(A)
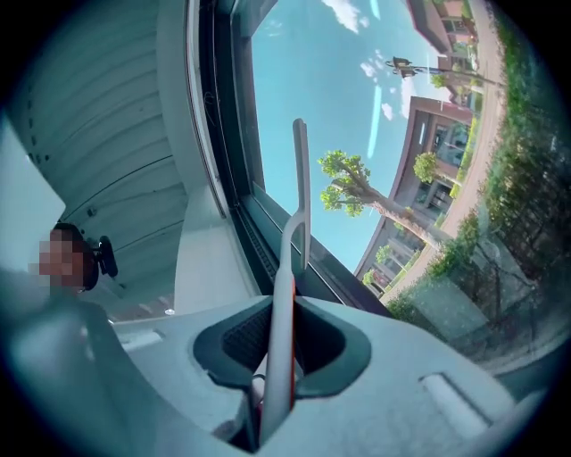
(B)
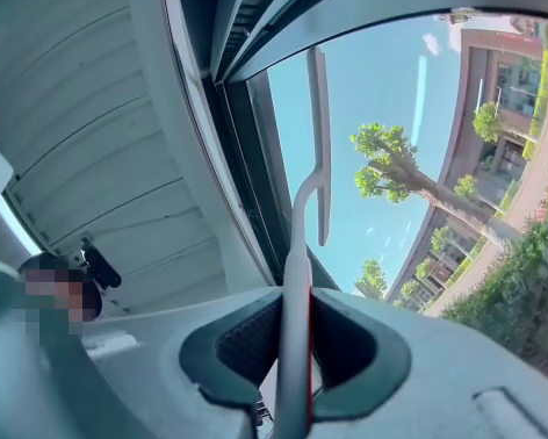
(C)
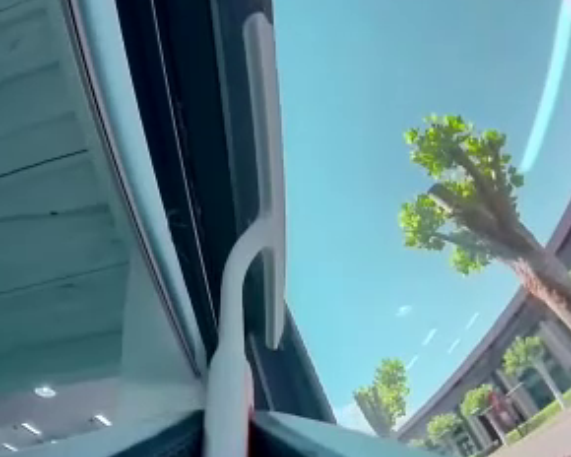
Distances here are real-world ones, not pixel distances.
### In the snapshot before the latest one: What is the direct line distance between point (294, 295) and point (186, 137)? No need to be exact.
121 cm

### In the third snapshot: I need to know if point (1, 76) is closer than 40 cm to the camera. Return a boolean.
false

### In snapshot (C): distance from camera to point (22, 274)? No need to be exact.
131 cm

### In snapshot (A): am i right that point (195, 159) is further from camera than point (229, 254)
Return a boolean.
true

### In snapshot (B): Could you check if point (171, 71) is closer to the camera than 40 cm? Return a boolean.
false

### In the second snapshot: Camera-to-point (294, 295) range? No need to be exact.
10 cm

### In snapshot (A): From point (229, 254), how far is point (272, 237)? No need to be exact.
16 cm

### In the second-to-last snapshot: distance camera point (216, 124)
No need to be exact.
39 cm

